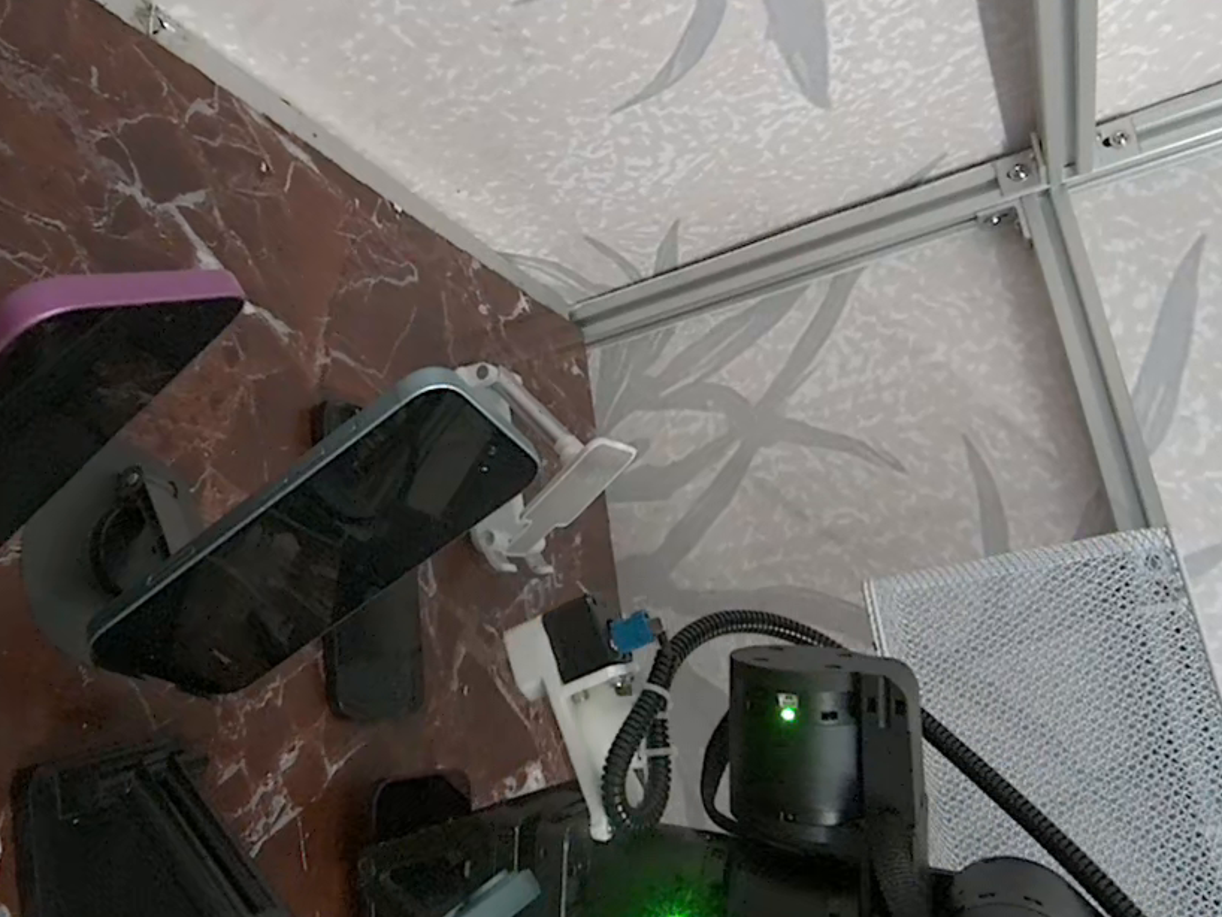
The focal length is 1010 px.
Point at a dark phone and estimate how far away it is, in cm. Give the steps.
Position in the image: (398, 480)
Opposite edges: (138, 675), (491, 415)
Apparent size = √((491 − 138)² + (675 − 415)²) = 438 px
True size ≈ 14.7 cm
Distance = focal length × true size / apparent size = 1010 × 14.7 / 438 = 33.9 cm
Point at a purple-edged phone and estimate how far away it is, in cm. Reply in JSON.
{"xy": [69, 356], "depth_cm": 22.6}
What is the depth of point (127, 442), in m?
0.397
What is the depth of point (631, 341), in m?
0.902
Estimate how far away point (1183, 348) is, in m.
0.692
